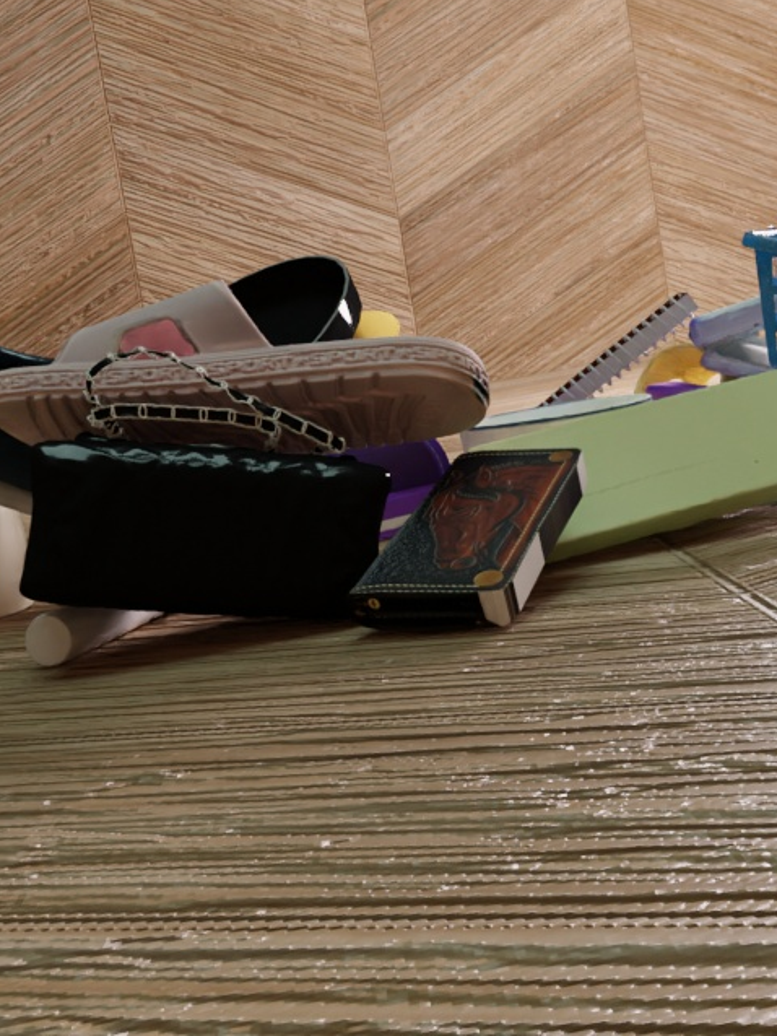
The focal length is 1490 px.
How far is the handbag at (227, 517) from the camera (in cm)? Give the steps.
Opposite edges: (31, 522), (378, 545)
Physical size across the line of sight: about 15.8 cm
Size in pixels = sqrt((378 - 31)^2 + (545 - 522)^2) = 348 px
Distance = focal length * physical size / size in pixels = 1490 * 15.8 / 348 = 67.6 cm
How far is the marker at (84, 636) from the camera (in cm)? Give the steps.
Opposite edges: (40, 665), (159, 612)
Physical size across the line of sight: about 6.2 cm
Size in pixels = sqrt((159 - 40)^2 + (665 - 612)^2) = 130 px
Distance = focal length * physical size / size in pixels = 1490 * 6.2 / 130 = 71.1 cm
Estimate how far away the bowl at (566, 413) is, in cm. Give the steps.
Opposite edges: (460, 443), (643, 393)
Physical size across the line of sight: about 11.3 cm
Size in pixels = sqrt((643 - 460)^2 + (443 - 393)^2) = 190 px
Distance = focal length * physical size / size in pixels = 1490 * 11.3 / 190 = 88.6 cm
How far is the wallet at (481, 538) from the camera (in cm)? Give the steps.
Opposite edges: (355, 614), (579, 452)
Physical size across the line of sight: about 12.0 cm
Size in pixels = sqrt((579 - 355)^2 + (614 - 452)^2) = 276 px
Distance = focal length * physical size / size in pixels = 1490 * 12.0 / 276 = 64.8 cm
